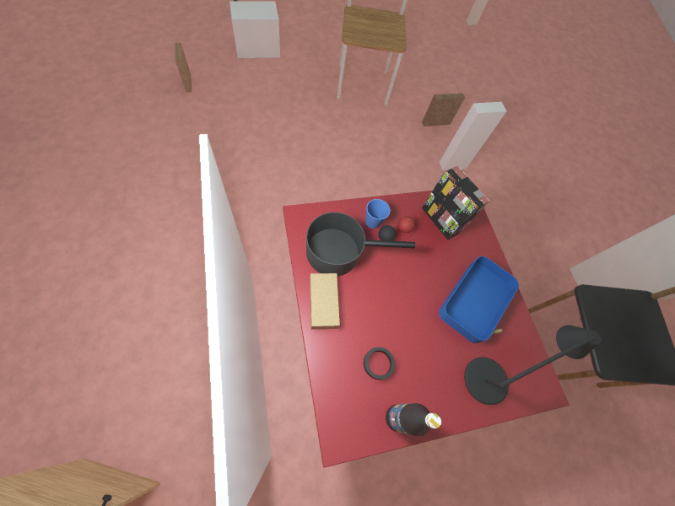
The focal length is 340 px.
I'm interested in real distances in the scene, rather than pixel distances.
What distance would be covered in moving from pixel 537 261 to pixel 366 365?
1712 mm

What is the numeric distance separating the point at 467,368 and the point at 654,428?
1616 mm

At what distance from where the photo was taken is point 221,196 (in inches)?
41.22

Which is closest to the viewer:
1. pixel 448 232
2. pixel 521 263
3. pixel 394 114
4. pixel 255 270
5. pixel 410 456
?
pixel 448 232

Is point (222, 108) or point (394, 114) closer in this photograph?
point (222, 108)

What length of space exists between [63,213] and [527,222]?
9.672 ft

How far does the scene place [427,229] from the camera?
1.324 m

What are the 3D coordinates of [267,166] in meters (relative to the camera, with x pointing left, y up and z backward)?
(0.478, 0.586, -2.286)

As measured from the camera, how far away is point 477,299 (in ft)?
4.000

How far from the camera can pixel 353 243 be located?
1257 millimetres

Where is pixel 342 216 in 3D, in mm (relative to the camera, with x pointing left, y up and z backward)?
(-19, 129, -1187)

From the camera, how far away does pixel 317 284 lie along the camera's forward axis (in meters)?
1.126

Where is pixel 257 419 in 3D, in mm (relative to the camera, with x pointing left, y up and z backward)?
(286, -598, -1211)

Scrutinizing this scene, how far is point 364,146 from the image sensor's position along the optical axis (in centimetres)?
246.0

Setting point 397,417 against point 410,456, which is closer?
point 397,417

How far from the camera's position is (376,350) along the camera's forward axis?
1.081 metres

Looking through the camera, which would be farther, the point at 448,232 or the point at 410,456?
the point at 410,456

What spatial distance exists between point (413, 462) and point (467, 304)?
949 mm

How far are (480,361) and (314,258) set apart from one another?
0.644 meters

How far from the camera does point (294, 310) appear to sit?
1.892 metres

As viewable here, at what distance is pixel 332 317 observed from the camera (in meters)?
1.085

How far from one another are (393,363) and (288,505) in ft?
3.240

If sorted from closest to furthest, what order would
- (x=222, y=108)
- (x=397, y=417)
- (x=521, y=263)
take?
(x=397, y=417)
(x=521, y=263)
(x=222, y=108)
